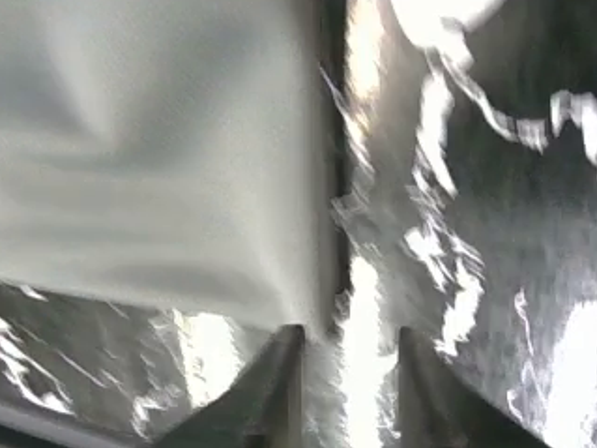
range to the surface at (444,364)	12 cm
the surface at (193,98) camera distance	18 cm
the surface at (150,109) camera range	19 cm
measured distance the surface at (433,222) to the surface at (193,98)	7 cm
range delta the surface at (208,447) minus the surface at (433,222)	-8 cm
